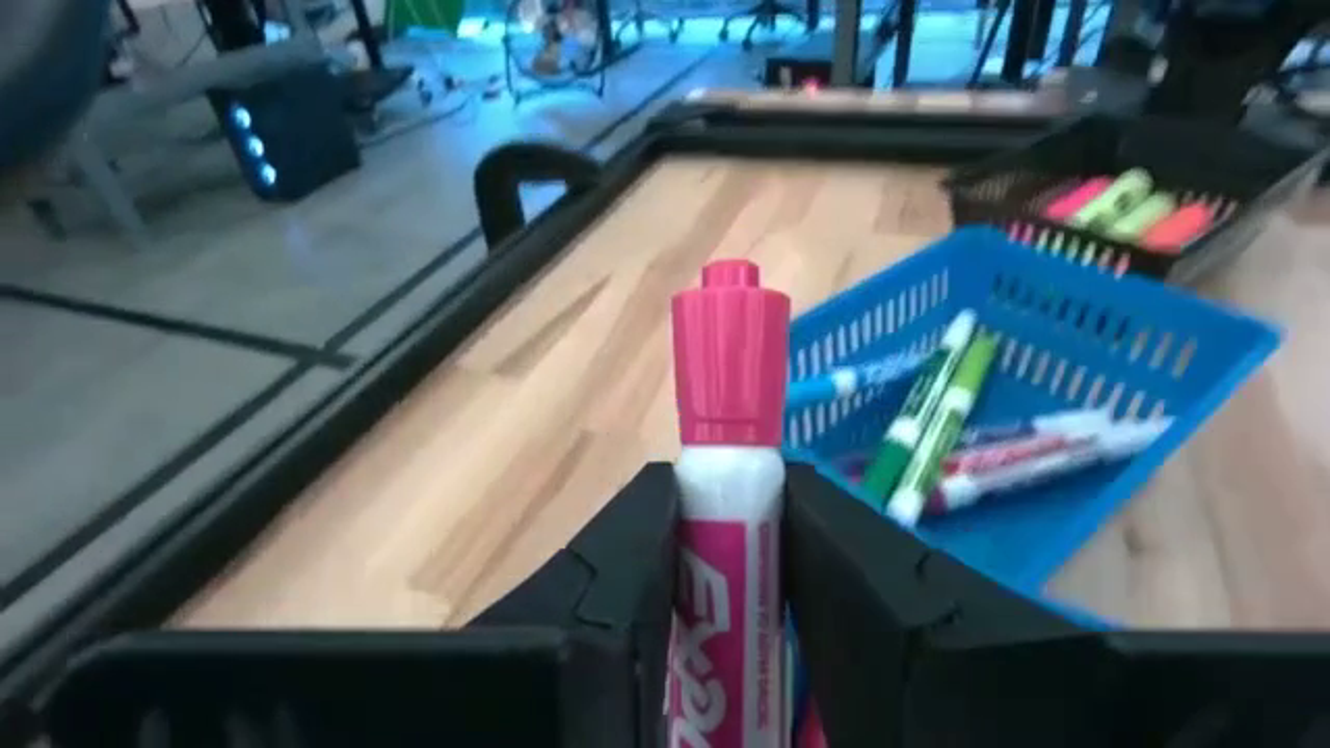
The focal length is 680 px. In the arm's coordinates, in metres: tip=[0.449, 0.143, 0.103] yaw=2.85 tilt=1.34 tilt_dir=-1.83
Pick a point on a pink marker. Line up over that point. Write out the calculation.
Pink marker: pixel (726, 424)
Spot straight below the gripper: (731, 497)
Offset right in the picture ≈ 0.000 m
Offset up in the picture ≈ -0.007 m (as if seen from straight overhead; perspective puts the point's pixel above the landing spot)
Picture right, in the arm's axes = (cos(yaw), sin(yaw)) = (cos(2.85), sin(2.85)) = (-0.958, 0.287)
Picture up, in the arm's axes = (-sin(yaw), cos(yaw)) = (-0.287, -0.958)
Move = offset right × picture right + offset up × picture up = 0.000 × (-0.958, 0.287) + (-0.007) × (-0.287, -0.958) = (0.002, 0.007) m
Target = tip + move = (0.449, 0.143) + (0.002, 0.007) = (0.451, 0.150) m
Distance to move = √(0.002² + 0.007²) = 0.007 m
Lined up already (within 0.02 m)? 0.007 < 0.02, so yes
